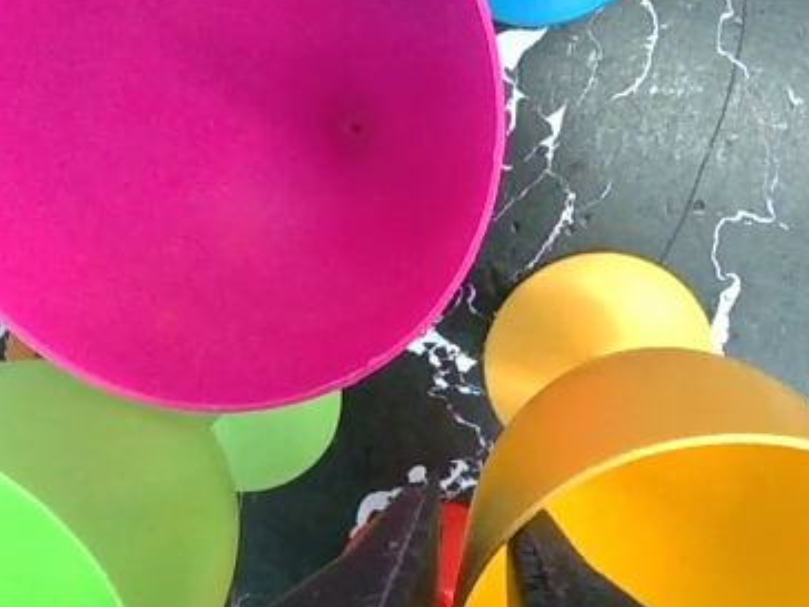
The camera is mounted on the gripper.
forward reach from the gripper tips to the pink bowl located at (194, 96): 79 mm
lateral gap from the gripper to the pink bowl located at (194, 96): left 57 mm
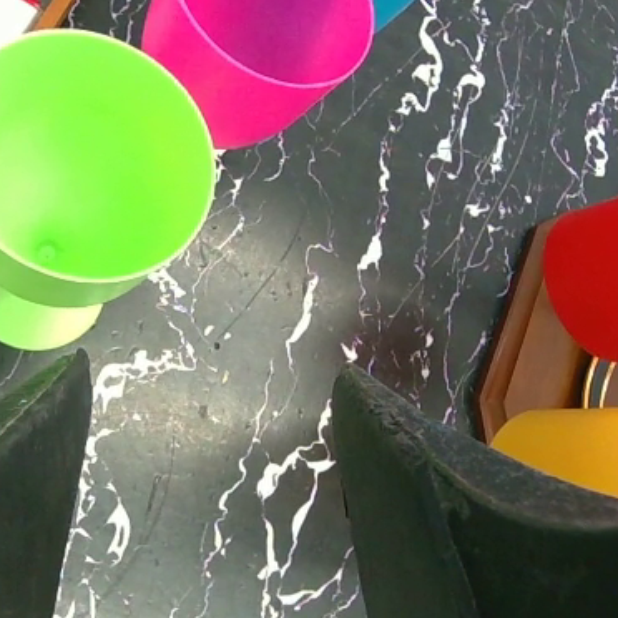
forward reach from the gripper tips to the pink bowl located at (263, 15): 200 mm
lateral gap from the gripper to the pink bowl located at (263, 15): right 21 mm
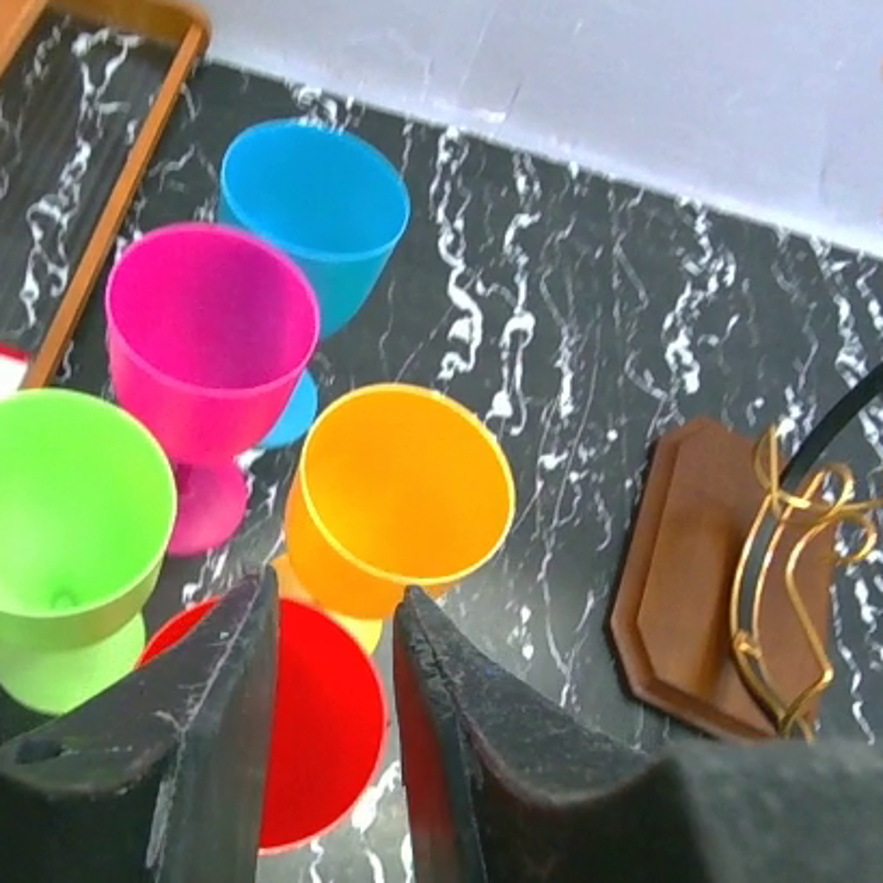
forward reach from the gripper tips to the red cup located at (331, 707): 53 mm
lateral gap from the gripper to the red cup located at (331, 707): left 3 mm
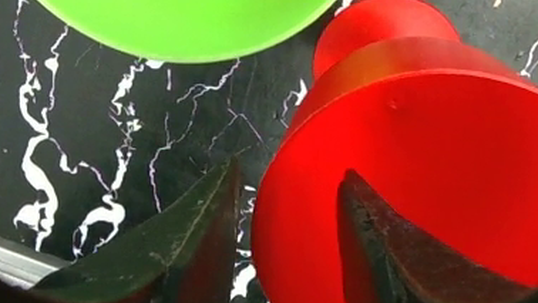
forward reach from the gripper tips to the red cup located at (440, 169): 24 mm
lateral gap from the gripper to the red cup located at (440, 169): right 51 mm
